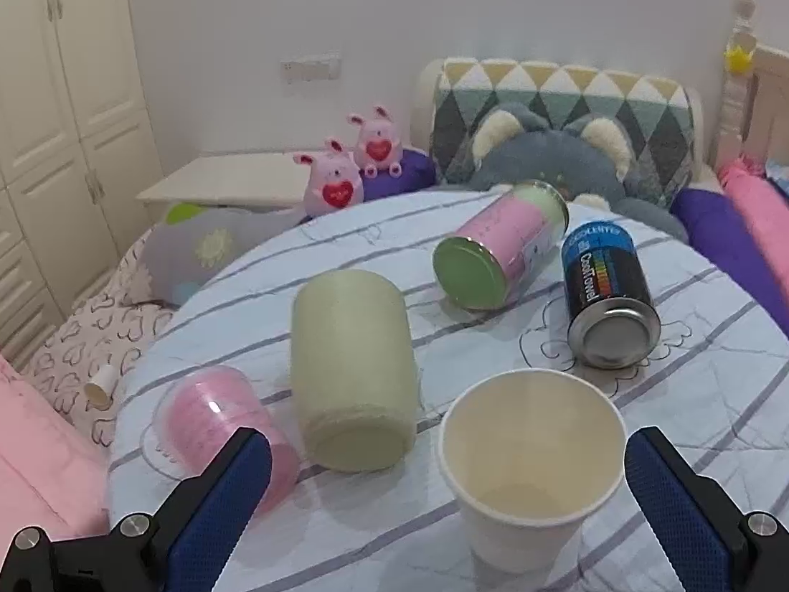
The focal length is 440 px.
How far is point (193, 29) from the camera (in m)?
1.233
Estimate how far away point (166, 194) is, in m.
1.284
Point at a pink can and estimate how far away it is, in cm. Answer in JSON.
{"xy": [484, 262], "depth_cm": 31.9}
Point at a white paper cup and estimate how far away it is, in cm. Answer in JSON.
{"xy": [532, 447], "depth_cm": 20.2}
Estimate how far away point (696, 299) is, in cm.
35.0
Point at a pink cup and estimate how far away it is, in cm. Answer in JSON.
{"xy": [205, 405], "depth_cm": 20.5}
